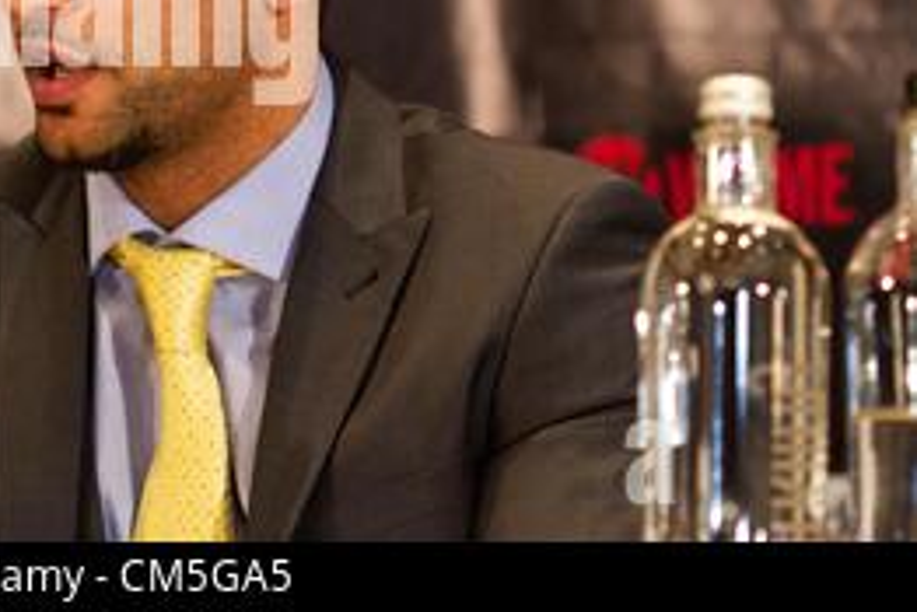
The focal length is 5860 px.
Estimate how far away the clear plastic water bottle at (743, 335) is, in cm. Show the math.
Endpoints: (734, 72), (728, 541)
Actual span ≈ 28.5 cm
Span in pixels = sqrt((734 - 728)^2 + (541 - 72)^2) = 469 px
Distance from the camera = focal length * actual span / span in pixels = 5860 * 28.5 / 469 = 356.1 cm
